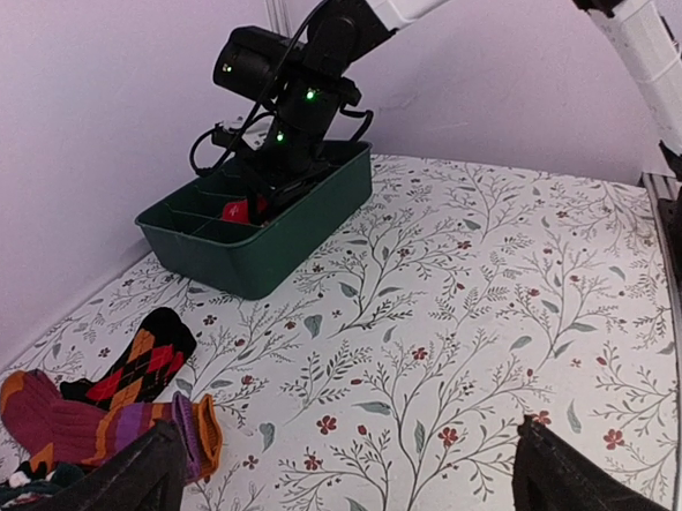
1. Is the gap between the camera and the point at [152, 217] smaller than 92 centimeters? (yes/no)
Yes.
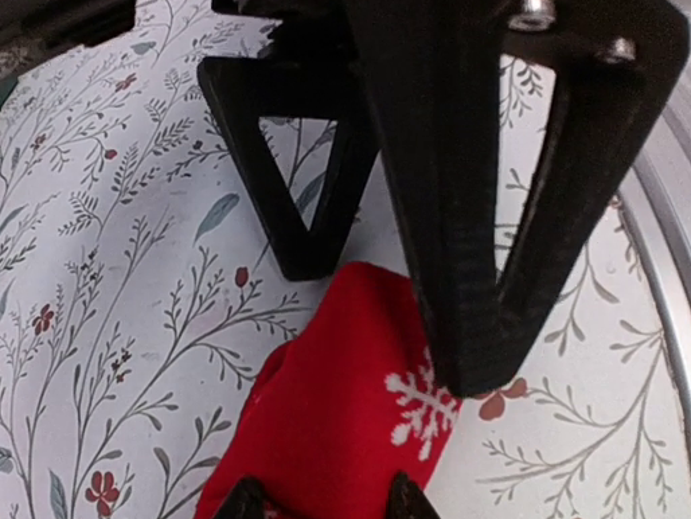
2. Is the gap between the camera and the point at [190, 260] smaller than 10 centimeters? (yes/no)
No.
